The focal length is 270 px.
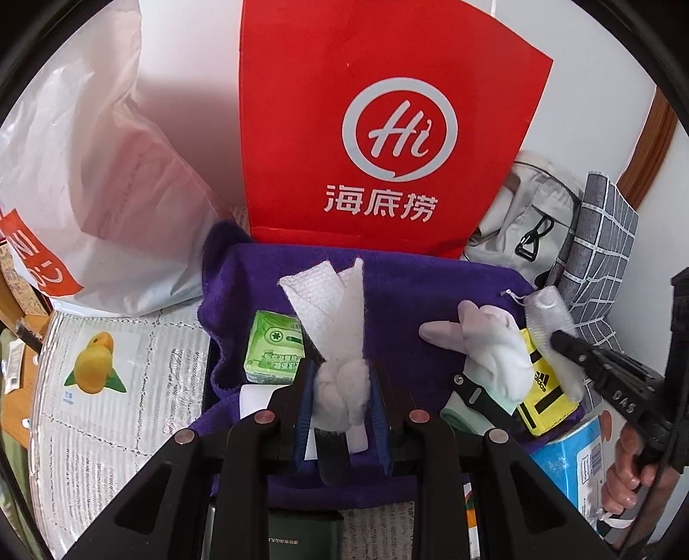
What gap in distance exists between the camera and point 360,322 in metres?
0.128

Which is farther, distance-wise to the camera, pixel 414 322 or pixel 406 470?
pixel 414 322

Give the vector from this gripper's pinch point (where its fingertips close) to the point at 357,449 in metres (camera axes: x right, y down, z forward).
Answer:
(0.012, 0.063, 0.021)

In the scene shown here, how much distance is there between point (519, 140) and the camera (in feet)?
0.511

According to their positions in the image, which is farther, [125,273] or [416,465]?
[125,273]

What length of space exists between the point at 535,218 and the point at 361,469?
0.319 meters

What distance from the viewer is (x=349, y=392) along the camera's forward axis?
108 mm

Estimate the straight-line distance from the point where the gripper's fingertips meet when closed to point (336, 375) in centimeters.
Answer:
1.8

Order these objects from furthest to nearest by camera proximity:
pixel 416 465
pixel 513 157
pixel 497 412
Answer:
pixel 497 412
pixel 513 157
pixel 416 465

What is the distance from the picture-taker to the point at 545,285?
272 millimetres

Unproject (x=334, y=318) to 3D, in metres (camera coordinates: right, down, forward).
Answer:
(-0.003, 0.009, 0.129)

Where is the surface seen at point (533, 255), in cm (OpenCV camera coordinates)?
(24.0, -5.5, 26.2)

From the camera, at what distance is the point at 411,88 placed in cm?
12.8

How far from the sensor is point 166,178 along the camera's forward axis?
0.481 feet

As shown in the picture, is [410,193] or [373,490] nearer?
[373,490]

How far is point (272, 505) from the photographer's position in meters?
0.117

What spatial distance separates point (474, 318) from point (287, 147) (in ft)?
0.672

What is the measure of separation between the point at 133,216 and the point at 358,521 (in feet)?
0.873

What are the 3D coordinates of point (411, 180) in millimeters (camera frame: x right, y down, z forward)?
(57, -95, 191)

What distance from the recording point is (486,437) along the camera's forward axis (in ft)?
0.213

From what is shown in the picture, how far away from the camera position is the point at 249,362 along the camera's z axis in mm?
173

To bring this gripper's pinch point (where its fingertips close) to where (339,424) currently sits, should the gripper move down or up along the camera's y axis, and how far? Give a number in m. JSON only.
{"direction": "down", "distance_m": 0.019}

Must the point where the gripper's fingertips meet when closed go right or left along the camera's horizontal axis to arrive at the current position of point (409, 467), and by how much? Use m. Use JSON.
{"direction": "right", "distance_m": 0.021}

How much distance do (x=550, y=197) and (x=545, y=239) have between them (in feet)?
0.186

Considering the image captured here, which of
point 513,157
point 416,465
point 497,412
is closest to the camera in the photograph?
point 416,465

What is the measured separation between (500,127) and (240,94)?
0.194 meters

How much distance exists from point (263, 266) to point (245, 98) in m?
0.145
